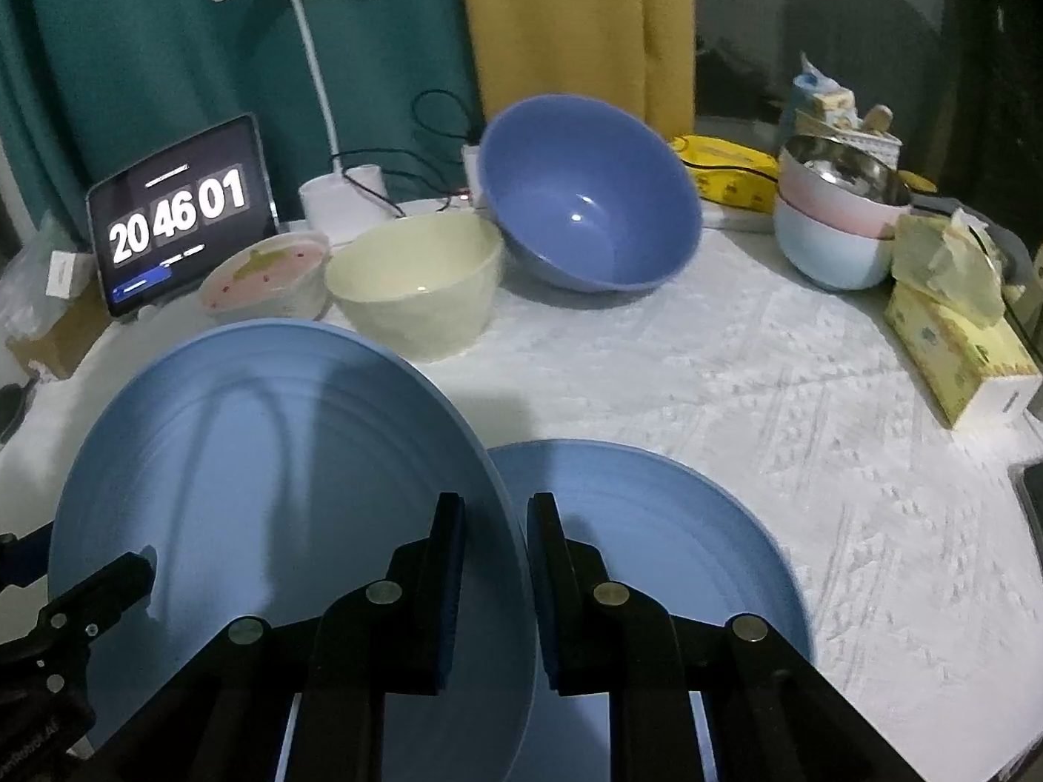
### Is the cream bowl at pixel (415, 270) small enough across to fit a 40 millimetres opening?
no

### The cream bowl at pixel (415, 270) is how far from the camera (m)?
0.337 metres

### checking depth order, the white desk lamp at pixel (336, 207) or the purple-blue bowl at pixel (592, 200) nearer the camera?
the purple-blue bowl

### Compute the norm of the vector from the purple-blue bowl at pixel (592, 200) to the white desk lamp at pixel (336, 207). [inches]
10.1 inches

